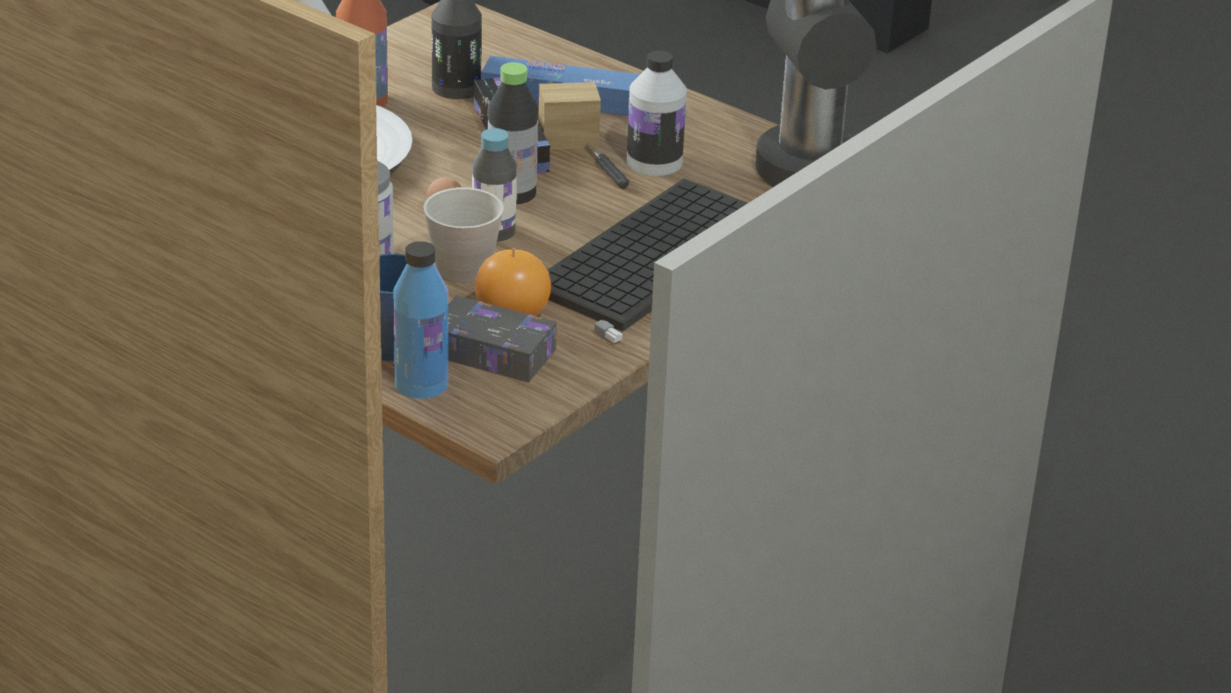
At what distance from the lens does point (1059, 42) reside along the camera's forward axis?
2658 mm

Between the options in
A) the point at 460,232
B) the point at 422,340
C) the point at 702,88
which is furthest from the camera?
the point at 702,88

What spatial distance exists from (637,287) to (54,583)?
72.2 cm

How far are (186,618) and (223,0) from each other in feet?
2.474

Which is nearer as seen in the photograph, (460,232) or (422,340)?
(422,340)

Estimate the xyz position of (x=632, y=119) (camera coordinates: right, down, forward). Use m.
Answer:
(0.020, -0.269, 2.952)

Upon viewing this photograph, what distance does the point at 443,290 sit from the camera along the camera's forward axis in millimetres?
2521

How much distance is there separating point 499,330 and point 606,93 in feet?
1.862

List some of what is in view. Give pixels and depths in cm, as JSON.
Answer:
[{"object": "bottle", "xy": [656, 118], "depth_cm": 293.3}]

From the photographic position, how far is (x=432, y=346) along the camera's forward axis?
253.7 cm

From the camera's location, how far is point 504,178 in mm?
2793

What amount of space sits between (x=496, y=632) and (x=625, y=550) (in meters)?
0.261

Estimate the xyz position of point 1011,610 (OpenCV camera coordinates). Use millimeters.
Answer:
(507, 338, 3190)

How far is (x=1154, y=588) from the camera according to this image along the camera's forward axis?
3553mm

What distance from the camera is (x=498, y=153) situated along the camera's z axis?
2.785m

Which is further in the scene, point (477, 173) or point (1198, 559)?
point (1198, 559)

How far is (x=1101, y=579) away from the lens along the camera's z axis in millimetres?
3567

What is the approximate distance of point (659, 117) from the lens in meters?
2.932
